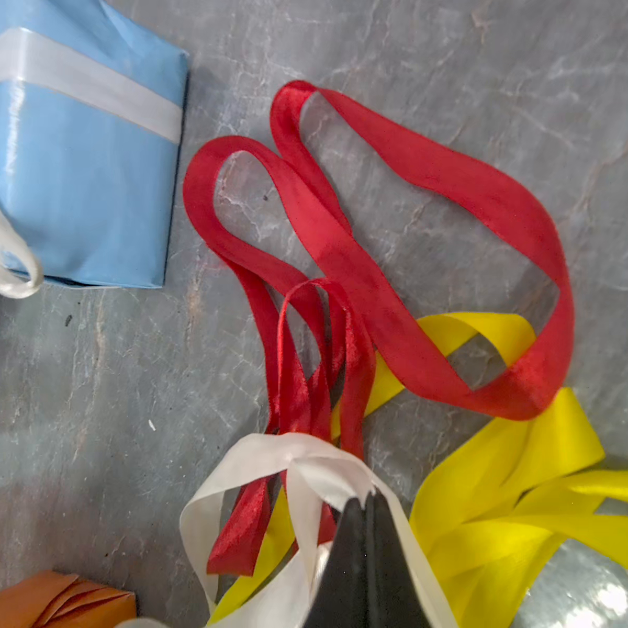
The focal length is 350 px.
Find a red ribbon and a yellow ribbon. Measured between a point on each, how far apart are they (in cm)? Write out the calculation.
Red ribbon: pixel (443, 171), depth: about 13.6 cm
Yellow ribbon: pixel (502, 502), depth: about 11.6 cm
Offset across the image: about 11.1 cm
Depth offset = 13.6 - 11.6 = 2.0 cm
Straight-line distance = sqrt(offset across the image^2 + depth offset^2) = sqrt(11.1^2 + 2.0^2) = 11.3 cm
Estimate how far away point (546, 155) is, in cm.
12.3
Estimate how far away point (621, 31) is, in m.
0.11
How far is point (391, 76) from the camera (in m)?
0.15
